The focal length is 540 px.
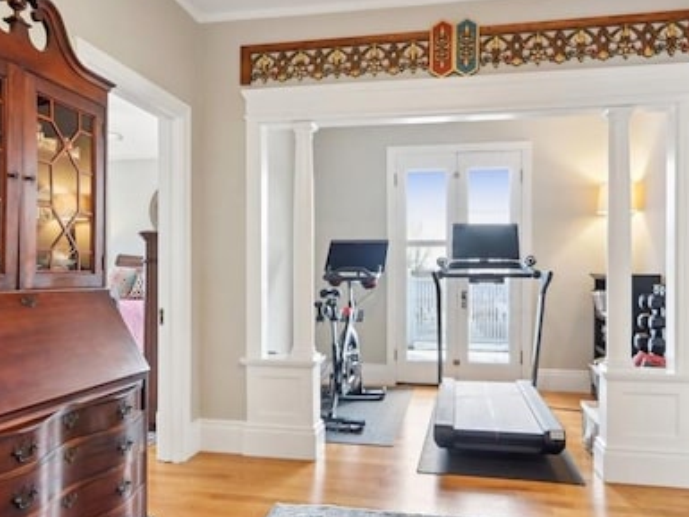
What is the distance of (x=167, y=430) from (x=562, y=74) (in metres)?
3.22

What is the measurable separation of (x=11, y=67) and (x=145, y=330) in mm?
2488

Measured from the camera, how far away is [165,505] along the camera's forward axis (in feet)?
8.91

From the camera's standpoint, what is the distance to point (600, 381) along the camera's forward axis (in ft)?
10.3

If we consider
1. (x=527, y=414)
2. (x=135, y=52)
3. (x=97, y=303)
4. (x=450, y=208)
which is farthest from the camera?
(x=450, y=208)

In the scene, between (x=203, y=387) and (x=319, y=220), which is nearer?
(x=203, y=387)

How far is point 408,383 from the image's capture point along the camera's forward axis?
5576 millimetres

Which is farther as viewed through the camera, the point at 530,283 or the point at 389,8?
the point at 530,283

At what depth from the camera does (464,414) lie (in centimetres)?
356

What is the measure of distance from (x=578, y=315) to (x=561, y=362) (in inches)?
19.7

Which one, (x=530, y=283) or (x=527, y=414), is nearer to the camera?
(x=527, y=414)

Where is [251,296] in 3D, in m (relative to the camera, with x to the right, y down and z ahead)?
(-0.61, 0.25, 3.54)

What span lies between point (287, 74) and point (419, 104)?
0.88m

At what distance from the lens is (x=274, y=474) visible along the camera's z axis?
3.12 meters

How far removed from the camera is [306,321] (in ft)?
11.5

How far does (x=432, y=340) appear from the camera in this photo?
561 centimetres

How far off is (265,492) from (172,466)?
76 centimetres

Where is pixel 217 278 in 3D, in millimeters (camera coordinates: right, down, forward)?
(-838, 135, 3590)

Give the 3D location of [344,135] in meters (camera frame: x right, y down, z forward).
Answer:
(0.01, -1.32, 5.79)

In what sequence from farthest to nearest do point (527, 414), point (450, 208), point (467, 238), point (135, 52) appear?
1. point (450, 208)
2. point (467, 238)
3. point (527, 414)
4. point (135, 52)

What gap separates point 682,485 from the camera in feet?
9.48

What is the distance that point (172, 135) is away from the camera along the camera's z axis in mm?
3396

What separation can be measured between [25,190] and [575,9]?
2.98 meters
